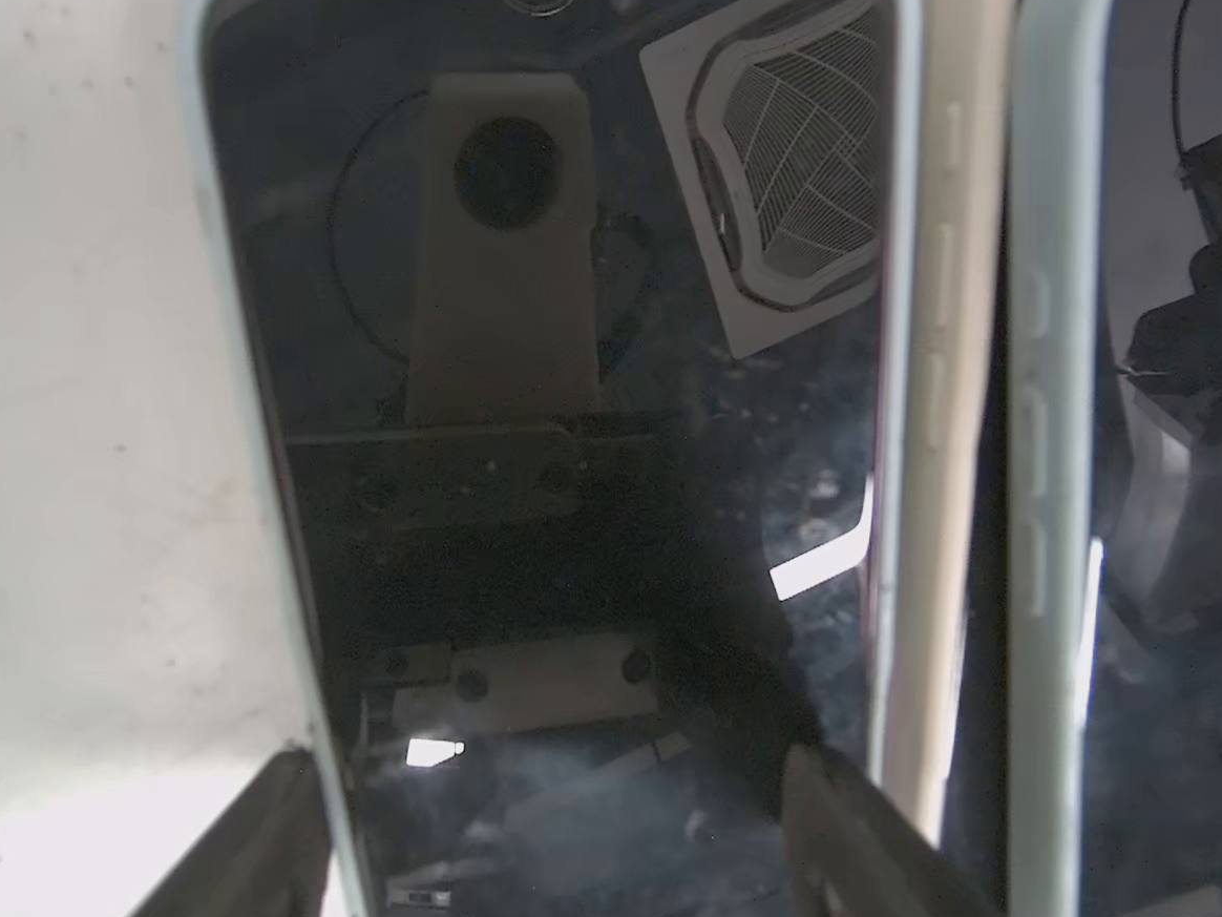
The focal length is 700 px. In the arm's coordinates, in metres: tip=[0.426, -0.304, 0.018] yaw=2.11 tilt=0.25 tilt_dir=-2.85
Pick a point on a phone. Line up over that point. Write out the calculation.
Phone: pixel (500, 53)
Going straight down, the gripper lands at: (530, 759)
Error right in the image ≈ -0.004 m
Error up in the image ≈ 0.084 m
Image right, in the arm's axes = (cos(yaw), sin(yaw)) = (cos(2.11), sin(2.11)) = (-0.513, 0.858)
Image up, in the arm's axes = (-sin(yaw), cos(yaw)) = (-0.858, -0.513)
Move = error right * image right + error up * image up = -0.004 * (-0.513, 0.858) + 0.084 * (-0.858, -0.513) = (-0.070, -0.047) m
Goal = tip + move = (0.426, -0.304) + (-0.070, -0.047) = (0.356, -0.351) m
Distance to move = sqrt((-0.070)^2 + (-0.047)^2) = 0.084 m
Lined up to begin with (within 0.02 m)? 0.084 >= 0.02, so no
